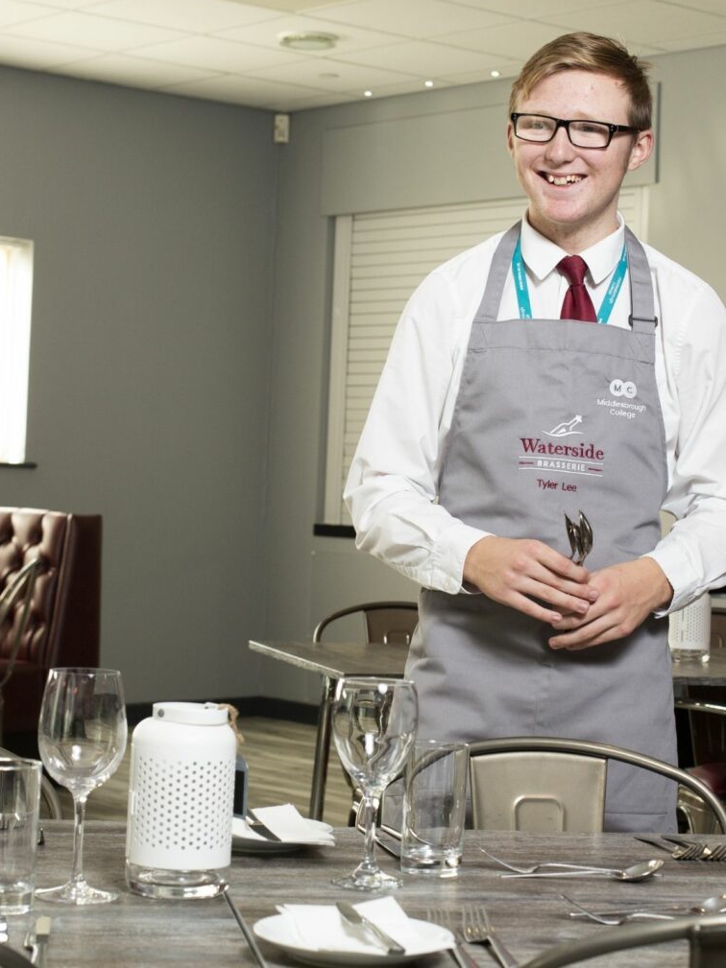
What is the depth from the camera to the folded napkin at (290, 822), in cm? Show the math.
Edges: (232, 821), (332, 828)
Actual size across the view ≈ 10.4 cm
Size in the image = √((332 − 232)² + (828 − 821)²) = 100 px
Focal length ≈ 1720 px
Depth = focal length × actual size / size in the image = 1720 × 10.4 / 100 = 178.9 cm
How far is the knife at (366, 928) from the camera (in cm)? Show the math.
Edges: (336, 904), (399, 954)
Actual size across the view ≈ 6.7 cm
Size in the image = √((399 − 336)² + (954 − 904)²) = 80 px
Depth = focal length × actual size / size in the image = 1720 × 6.7 / 80 = 144.1 cm
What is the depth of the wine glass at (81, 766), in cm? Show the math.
Edges: (84, 667), (79, 905)
Actual size across the view ≈ 21.9 cm
Size in the image = √((84 − 79)² + (905 − 667)²) = 238 px
Depth = focal length × actual size / size in the image = 1720 × 21.9 / 238 = 158.3 cm
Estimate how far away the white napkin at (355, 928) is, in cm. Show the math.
Edges: (287, 927), (446, 928)
Actual size across the view ≈ 13.2 cm
Size in the image = √((446 − 287)² + (928 − 927)²) = 159 px
Depth = focal length × actual size / size in the image = 1720 × 13.2 / 159 = 142.8 cm
